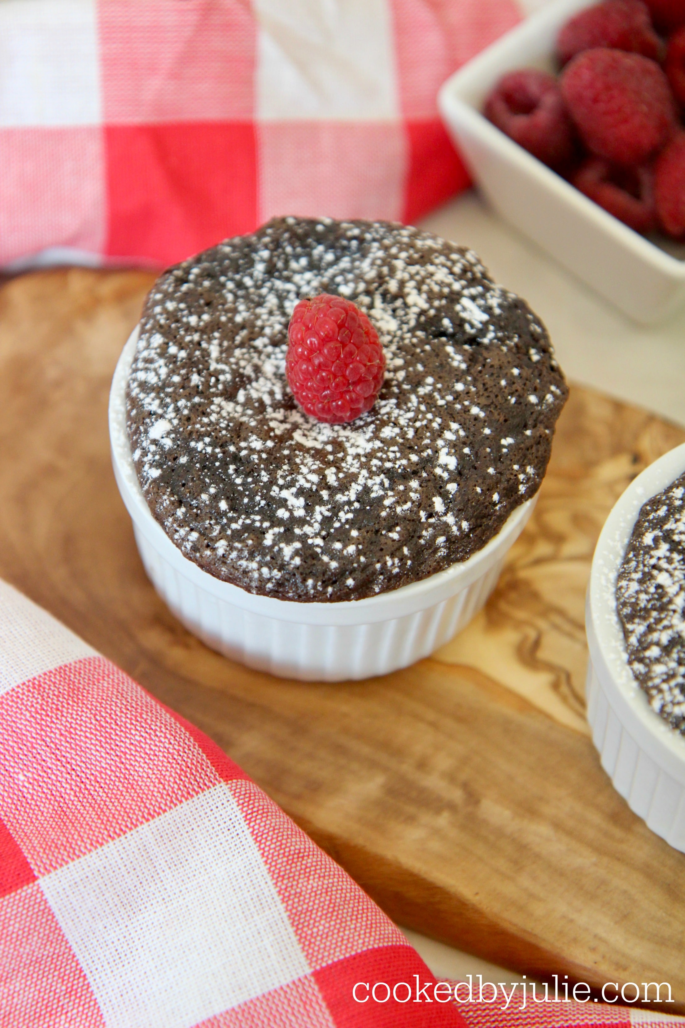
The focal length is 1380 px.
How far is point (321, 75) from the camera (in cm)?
37.4
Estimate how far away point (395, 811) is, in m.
0.289
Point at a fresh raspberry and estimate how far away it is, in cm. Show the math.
Position in the image: (333, 359)
Endpoints: (321, 293), (344, 422)
Apparent size = √((344 − 321)² + (422 − 293)²) = 131 px
Real size ≈ 2.6 cm
Depth = focal length × real size ÷ apparent size = 1380 × 2.6 ÷ 131 = 27.4 cm
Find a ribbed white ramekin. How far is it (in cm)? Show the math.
Position in the image: (303, 623)
Endpoints: (137, 540), (448, 639)
Apparent size = √((448 − 137)² + (639 − 540)²) = 326 px
Real size ≈ 6.9 cm
Depth = focal length × real size ÷ apparent size = 1380 × 6.9 ÷ 326 = 29.2 cm
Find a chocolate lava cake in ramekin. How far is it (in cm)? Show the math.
Position in the image: (333, 477)
Endpoints: (210, 643), (453, 246)
Apparent size = √((453 − 210)² + (643 − 246)²) = 465 px
Real size ≈ 9.7 cm
Depth = focal length × real size ÷ apparent size = 1380 × 9.7 ÷ 465 = 28.8 cm
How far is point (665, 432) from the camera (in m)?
0.338
